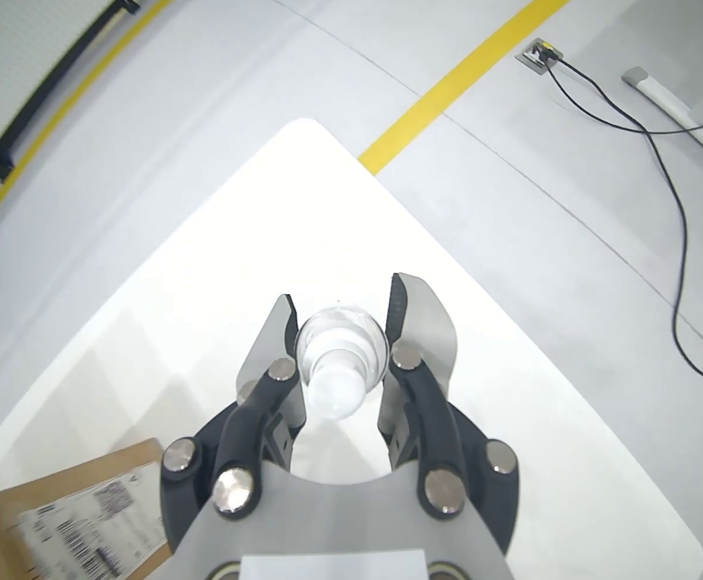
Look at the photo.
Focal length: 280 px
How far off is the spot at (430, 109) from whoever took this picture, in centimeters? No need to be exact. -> 97 centimeters
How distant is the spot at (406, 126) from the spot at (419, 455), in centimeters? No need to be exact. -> 113 centimeters
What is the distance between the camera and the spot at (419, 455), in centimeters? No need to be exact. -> 7 centimeters
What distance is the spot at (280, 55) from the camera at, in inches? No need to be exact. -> 46 inches
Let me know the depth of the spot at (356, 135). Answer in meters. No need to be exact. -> 1.05 meters
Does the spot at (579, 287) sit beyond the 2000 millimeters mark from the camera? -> no
